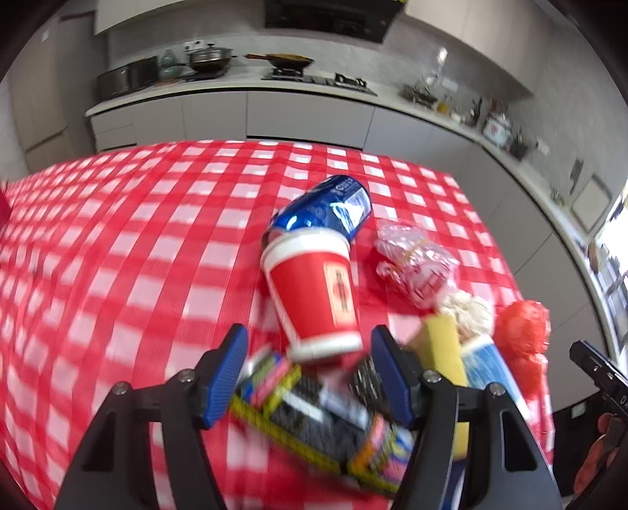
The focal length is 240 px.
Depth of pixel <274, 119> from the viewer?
About 127.4 cm
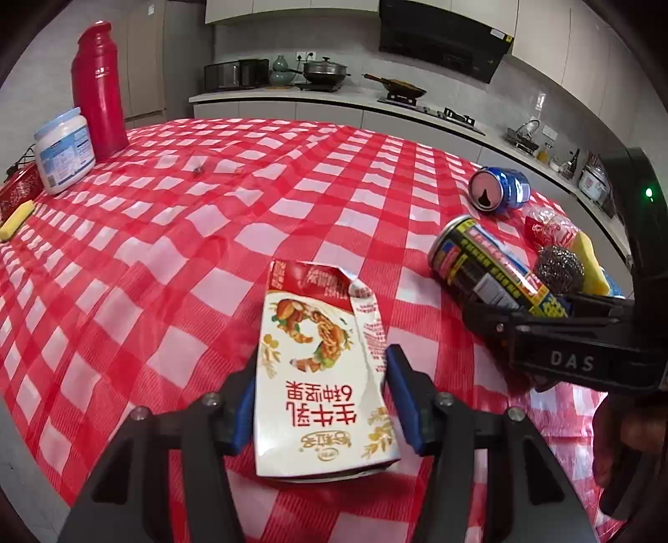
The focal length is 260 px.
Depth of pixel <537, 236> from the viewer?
About 24.0 cm
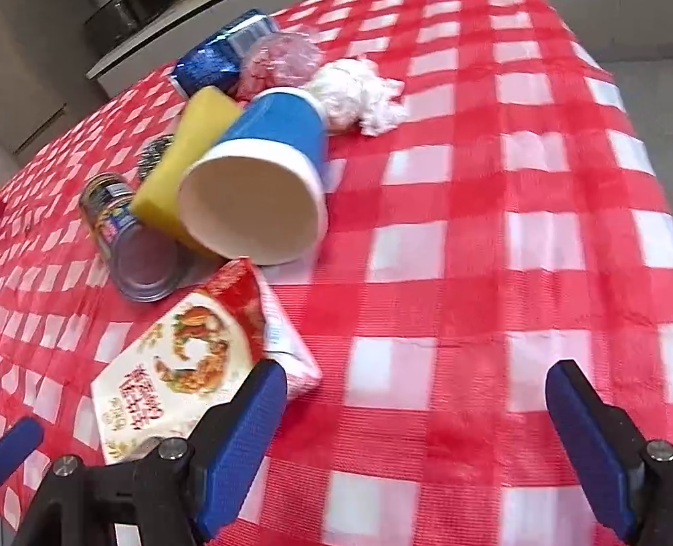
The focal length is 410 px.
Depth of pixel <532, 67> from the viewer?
About 21.8 cm
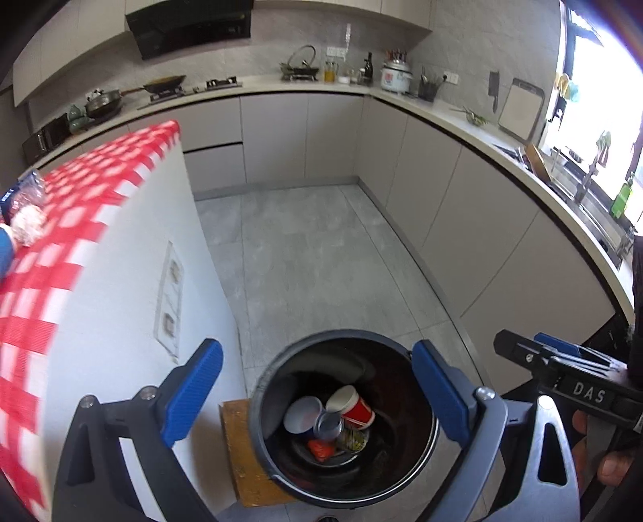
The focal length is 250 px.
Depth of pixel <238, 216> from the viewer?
About 157.8 cm
